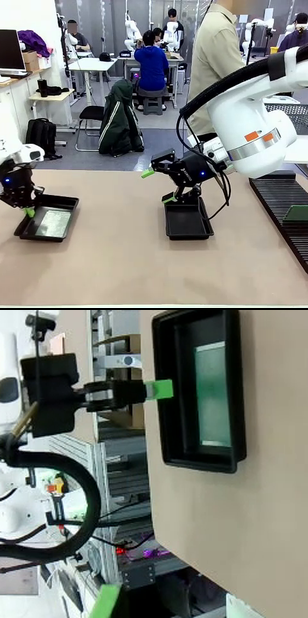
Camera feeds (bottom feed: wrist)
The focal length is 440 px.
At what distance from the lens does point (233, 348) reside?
1.418ft

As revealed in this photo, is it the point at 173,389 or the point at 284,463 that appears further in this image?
the point at 173,389

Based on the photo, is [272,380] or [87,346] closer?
[272,380]

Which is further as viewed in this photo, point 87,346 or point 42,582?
point 42,582

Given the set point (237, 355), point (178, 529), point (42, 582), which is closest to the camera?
point (237, 355)

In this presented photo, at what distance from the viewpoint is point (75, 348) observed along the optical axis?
1.688m

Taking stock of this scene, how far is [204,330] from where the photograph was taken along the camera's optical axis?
493 mm

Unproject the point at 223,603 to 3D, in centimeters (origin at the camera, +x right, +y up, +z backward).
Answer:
(38.6, -81.9, -239.5)

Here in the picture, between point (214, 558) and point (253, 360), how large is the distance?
0.880 ft

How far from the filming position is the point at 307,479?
375mm

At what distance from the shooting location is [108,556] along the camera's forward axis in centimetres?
170.6

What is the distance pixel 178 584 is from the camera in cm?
223.5

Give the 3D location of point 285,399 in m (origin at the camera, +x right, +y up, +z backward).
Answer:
(0.122, 0.061, -0.387)

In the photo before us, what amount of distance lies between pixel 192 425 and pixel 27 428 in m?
0.210

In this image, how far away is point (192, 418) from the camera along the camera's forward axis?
21.45 inches

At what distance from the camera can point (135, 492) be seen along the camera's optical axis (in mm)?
2291

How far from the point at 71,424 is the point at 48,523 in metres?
1.258

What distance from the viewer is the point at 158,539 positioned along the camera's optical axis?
0.727 m

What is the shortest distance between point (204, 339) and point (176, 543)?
0.320m

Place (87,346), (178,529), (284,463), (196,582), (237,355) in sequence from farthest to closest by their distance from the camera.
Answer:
(196,582)
(87,346)
(178,529)
(237,355)
(284,463)

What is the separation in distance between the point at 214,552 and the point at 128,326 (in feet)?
5.844

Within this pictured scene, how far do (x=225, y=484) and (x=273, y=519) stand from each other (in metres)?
0.093

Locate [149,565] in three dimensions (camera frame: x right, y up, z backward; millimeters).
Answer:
(-25, -432, -1805)
